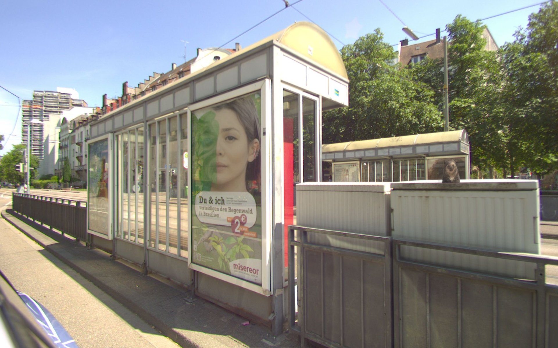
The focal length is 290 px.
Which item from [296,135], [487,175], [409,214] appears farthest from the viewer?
[409,214]

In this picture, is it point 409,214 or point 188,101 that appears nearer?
point 188,101

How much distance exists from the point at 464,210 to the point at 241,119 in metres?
9.74

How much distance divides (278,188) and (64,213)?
741cm

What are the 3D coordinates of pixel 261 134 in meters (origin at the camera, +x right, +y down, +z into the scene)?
(-0.12, -0.34, 2.63)

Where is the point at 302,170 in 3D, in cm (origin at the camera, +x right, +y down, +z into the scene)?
(27, -2, 281)

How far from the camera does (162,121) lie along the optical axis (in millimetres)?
4043

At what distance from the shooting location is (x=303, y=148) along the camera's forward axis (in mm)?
2845

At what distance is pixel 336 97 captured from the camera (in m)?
3.37

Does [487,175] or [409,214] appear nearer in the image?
[487,175]

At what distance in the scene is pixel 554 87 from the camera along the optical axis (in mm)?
15250

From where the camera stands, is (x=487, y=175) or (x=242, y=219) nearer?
(x=487, y=175)

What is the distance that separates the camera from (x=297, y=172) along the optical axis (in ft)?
9.15

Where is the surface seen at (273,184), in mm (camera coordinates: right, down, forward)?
(-11, 98, 2509)

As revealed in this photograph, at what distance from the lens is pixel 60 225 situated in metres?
7.62

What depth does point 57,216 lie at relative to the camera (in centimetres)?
788

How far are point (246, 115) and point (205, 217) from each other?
9.99 metres

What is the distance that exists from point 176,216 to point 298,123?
11.4 m

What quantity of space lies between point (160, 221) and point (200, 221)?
1542 mm

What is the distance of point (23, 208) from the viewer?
12.0m

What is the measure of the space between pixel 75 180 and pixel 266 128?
7970 cm

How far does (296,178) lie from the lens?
278 cm

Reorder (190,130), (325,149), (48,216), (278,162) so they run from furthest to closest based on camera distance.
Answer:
(48,216), (190,130), (325,149), (278,162)
